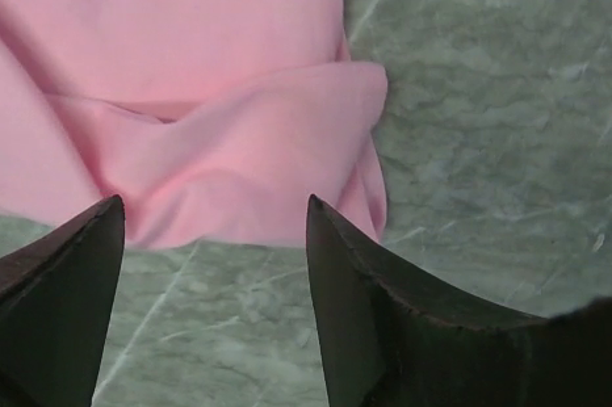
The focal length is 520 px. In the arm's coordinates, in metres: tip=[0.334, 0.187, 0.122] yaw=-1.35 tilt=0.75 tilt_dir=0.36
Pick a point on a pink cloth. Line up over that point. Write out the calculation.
Pink cloth: pixel (139, 43)
Going straight down, the gripper lands at: (248, 156)
Offset right in the picture ~ -0.055 m
Offset up in the picture ~ 0.054 m
Picture right, in the arm's axes = (cos(yaw), sin(yaw)) = (cos(-1.35), sin(-1.35)) = (0.219, -0.976)
Picture up, in the arm's axes = (-sin(yaw), cos(yaw)) = (0.976, 0.219)
Move = offset right * picture right + offset up * picture up = -0.055 * (0.219, -0.976) + 0.054 * (0.976, 0.219) = (0.041, 0.066) m
Goal = tip + move = (0.334, 0.187) + (0.041, 0.066) = (0.375, 0.253) m
Length of the move = sqrt(0.041**2 + 0.066**2) = 0.078 m
Already lined up (within 0.02 m)? 0.078 >= 0.02, so no
